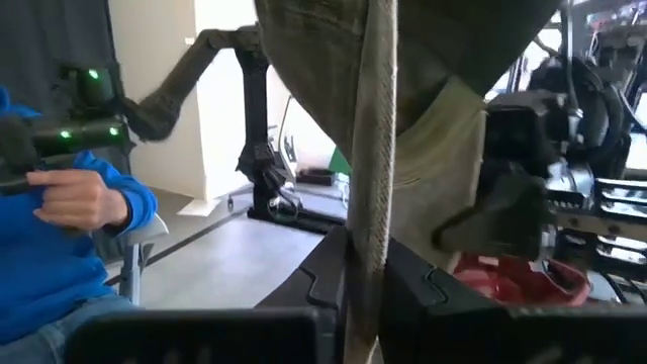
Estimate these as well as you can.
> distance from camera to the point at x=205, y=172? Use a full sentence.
The point at x=205, y=172 has a depth from the camera of 3047mm.
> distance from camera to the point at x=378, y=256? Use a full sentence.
The point at x=378, y=256 has a depth from the camera of 82mm.
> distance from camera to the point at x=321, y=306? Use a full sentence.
The point at x=321, y=306 has a depth from the camera of 57mm.
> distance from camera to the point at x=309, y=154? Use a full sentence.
The point at x=309, y=154 has a depth from the camera of 3559mm.
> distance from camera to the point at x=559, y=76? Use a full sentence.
The point at x=559, y=76 has a depth from the camera of 268mm.
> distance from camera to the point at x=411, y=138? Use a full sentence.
The point at x=411, y=138 has a depth from the camera of 156mm.
